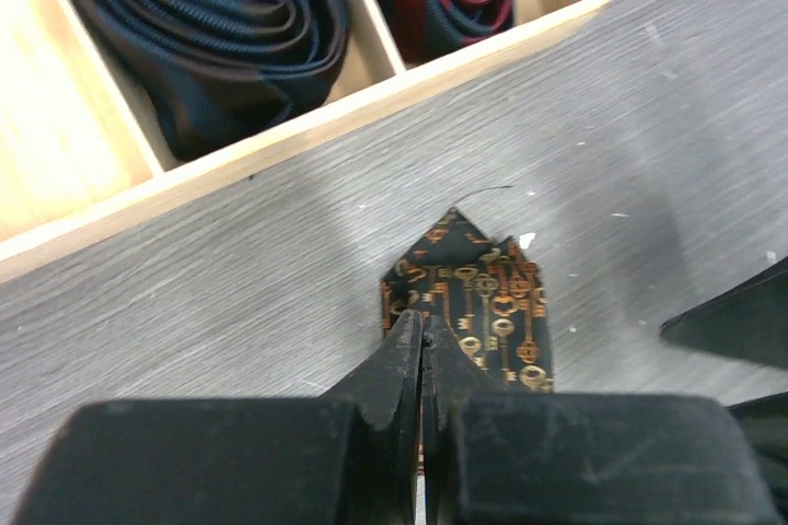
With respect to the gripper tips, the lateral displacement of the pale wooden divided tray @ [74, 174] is 0.16 m to the left.
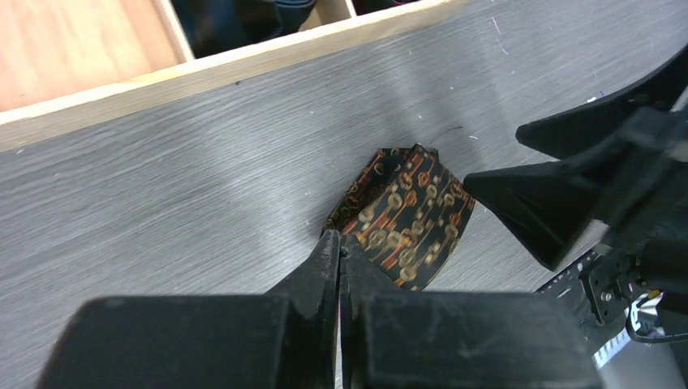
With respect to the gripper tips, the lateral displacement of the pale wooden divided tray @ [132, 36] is 0.13 m to the left.
